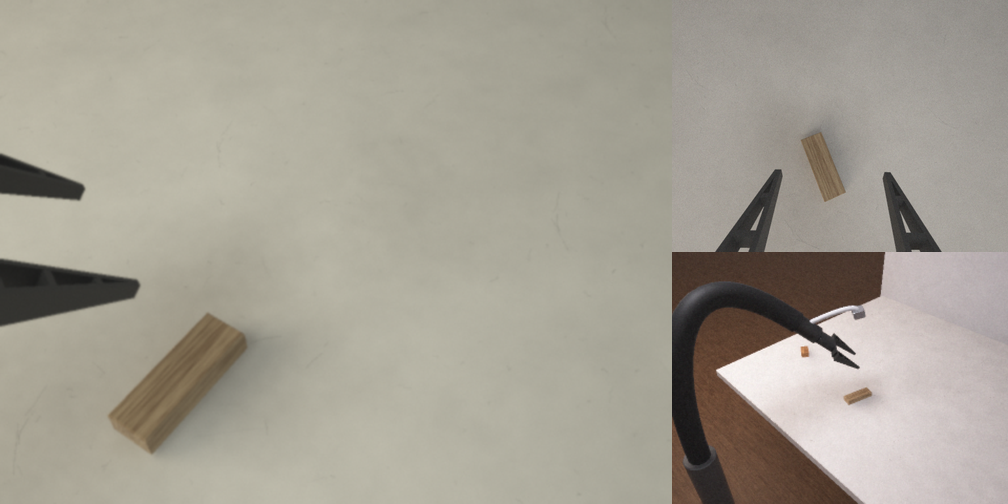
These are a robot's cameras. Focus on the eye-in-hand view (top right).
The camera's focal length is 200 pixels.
(1) Euclidean distance, fingertips → the block (cm)? Digits only.
Solution: 15.2
